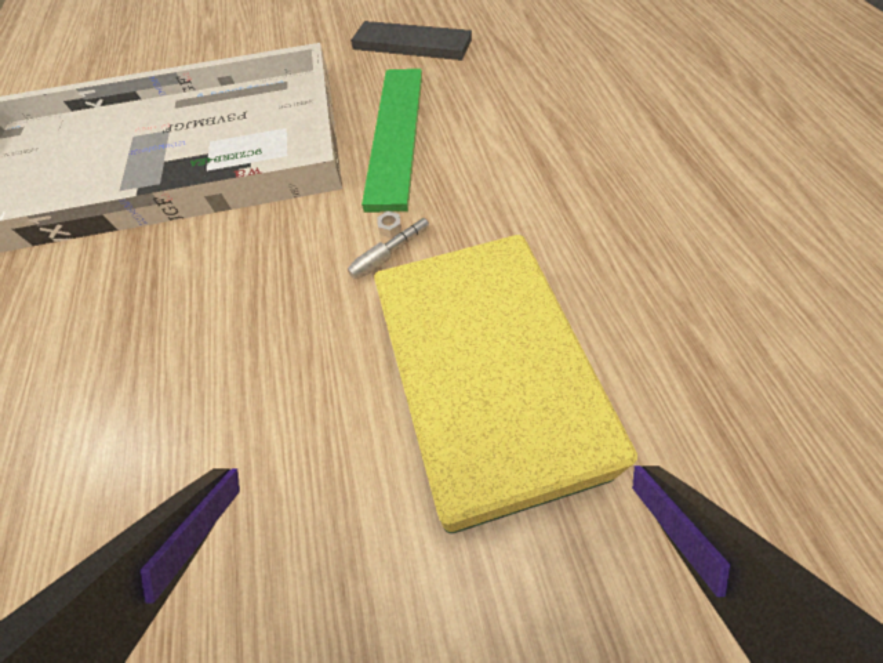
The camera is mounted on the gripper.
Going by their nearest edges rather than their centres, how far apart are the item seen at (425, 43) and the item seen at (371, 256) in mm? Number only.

172

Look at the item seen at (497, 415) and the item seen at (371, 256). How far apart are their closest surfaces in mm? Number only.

23

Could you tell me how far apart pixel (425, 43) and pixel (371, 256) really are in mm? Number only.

214

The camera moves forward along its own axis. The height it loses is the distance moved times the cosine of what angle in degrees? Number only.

31

